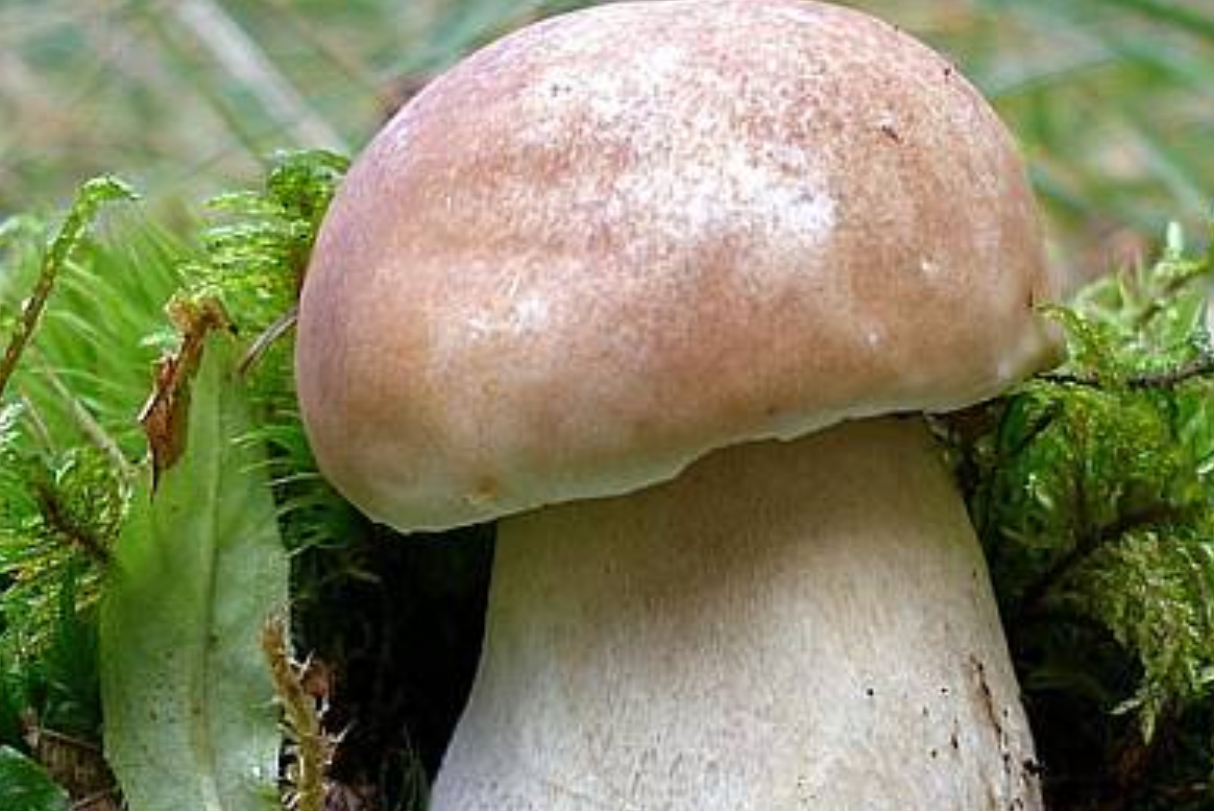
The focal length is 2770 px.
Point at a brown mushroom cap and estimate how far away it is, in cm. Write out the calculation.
Position in the image: (661, 255)
Opposite edges: (298, 349), (1018, 161)
Apparent size = √((1018 − 298)² + (349 − 161)²) = 744 px
Real size ≈ 7.0 cm
Depth = focal length × real size ÷ apparent size = 2770 × 7.0 ÷ 744 = 26.1 cm
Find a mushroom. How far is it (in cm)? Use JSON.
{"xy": [702, 505], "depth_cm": 28.4}
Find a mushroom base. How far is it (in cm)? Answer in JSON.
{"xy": [749, 759], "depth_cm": 28.0}
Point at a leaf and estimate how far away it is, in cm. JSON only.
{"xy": [201, 681], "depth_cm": 28.6}
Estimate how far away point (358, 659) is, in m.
0.323
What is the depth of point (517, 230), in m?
0.261
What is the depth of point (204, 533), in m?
0.286
